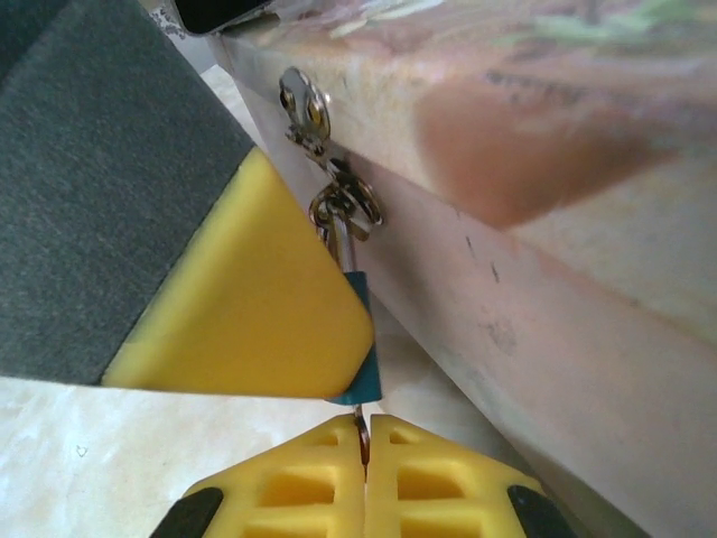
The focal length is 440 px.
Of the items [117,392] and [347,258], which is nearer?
[347,258]

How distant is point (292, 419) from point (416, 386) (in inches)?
1.74

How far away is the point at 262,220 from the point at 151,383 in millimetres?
25

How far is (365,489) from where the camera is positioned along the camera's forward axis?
0.210 ft

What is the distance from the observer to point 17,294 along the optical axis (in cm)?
5.1

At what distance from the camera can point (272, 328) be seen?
0.214ft

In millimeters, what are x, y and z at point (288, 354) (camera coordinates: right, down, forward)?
(-11, 13, 68)

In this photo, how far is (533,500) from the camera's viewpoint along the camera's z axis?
61mm

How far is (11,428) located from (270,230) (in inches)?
8.87

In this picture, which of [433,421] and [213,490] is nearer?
[213,490]

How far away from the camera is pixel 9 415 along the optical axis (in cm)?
21.5

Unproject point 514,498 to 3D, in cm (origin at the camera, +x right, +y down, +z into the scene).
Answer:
(2.2, 3.1, 6.1)

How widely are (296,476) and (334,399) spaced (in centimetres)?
1.7

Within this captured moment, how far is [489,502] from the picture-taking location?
0.197 feet

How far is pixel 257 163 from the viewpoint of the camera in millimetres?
60

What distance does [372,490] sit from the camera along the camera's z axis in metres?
0.06

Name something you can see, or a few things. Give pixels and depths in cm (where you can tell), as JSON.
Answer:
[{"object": "pink illustrated rectangular tin", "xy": [583, 314]}, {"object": "thin grey metal key", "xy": [361, 439], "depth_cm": 7.9}, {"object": "small teal-blue padlock", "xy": [366, 376], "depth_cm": 8.5}]

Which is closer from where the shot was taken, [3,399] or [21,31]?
[21,31]
